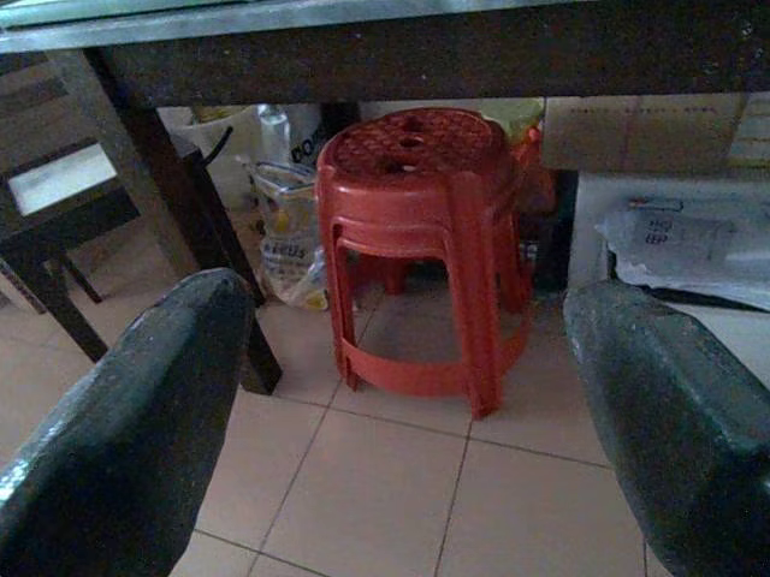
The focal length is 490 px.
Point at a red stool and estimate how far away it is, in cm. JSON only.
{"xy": [418, 183], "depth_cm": 65.1}
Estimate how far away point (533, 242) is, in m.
1.060
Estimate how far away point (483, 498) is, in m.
0.798
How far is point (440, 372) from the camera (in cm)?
81.7
